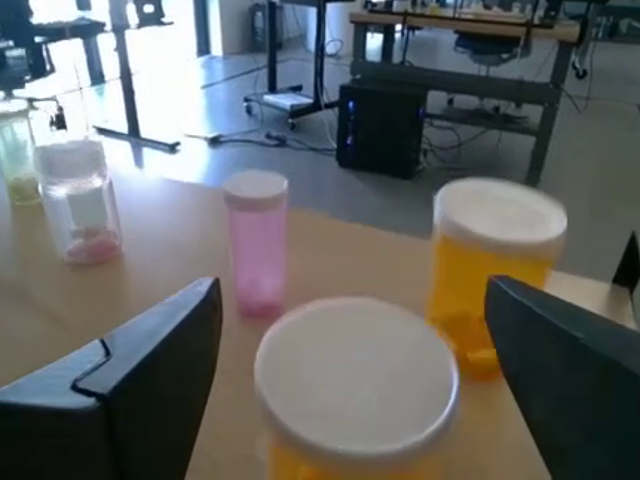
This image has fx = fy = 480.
[request] Along the approach axis only, how far from the fingertips to the pink bottle at x=254, y=189?
[A] 8.6 centimetres [B] 4.7 centimetres [C] 2.6 centimetres
[reply] A
[request] How far would my fingertips travel in a straight line to get to the white cap at x=354, y=369?
[reply] 1.6 centimetres
[request] Are you pointing at the pink bottle at x=254, y=189 closely enough that the miss is under 1 centimetre?
[A] No [B] Yes
[reply] A
